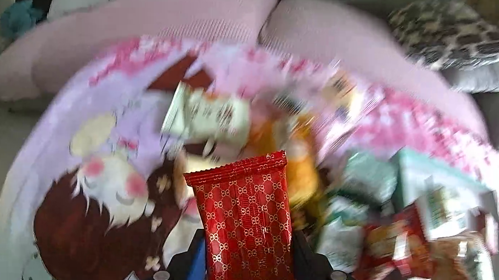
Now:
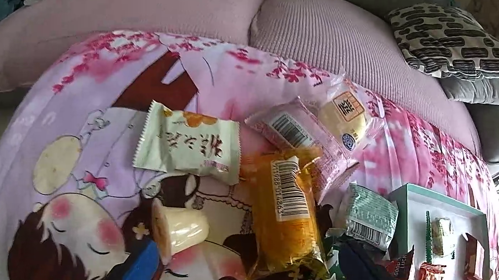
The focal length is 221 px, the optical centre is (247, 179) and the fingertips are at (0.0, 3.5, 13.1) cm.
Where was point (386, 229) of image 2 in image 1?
[381, 186]
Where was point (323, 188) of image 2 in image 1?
[321, 148]
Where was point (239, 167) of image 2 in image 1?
[248, 132]
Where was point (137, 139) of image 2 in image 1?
[165, 113]
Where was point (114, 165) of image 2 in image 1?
[144, 132]
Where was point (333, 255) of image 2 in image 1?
[331, 204]
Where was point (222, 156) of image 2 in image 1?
[234, 123]
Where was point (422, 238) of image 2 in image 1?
[425, 201]
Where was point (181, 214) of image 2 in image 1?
[199, 164]
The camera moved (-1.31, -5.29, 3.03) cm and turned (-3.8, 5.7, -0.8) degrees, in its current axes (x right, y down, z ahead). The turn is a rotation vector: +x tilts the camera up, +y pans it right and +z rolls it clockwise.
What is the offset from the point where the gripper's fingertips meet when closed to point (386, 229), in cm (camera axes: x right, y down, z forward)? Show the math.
In image 1: (381, 186)
Lens distortion: too large to triangulate
Estimated depth ≈ 17.3 cm
Right of the camera ≈ 13.0 cm
Down from the camera ≈ 4.7 cm
From the fingertips = (right, down, depth) - fingertips = (13.0, 4.7, 17.3) - (0.0, 3.5, 13.1) = (13.0, 1.2, 4.2) cm
Is that point where the fingertips would close? no
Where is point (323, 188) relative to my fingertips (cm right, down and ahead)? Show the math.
In image 1: (321, 148)
Lens distortion: small
Corrected for the turn = (321, 148) rotated by (3.8, -5.7, 0.8) degrees = (298, 135)
Disparity in y = 135 - 188 = -53 px
Pixels from centre = 135 - 179 = -44 px
Depth = (focal length * move down - pixels from centre * move ahead) / disparity = (221 * (-5.29) - (-44) * 3.03) / (-53) = (-1169.09 - (-133.32)) / (-53) = -1035.77 / (-53) = 19.5 cm
Right of the camera ≈ 7.1 cm
Down from the camera ≈ 0.8 cm
From the fingertips = (right, down, depth) - fingertips = (7.1, 0.8, 19.5) - (0.0, 3.5, 13.1) = (7.1, -2.7, 6.4) cm
Is that point where the fingertips would close? no
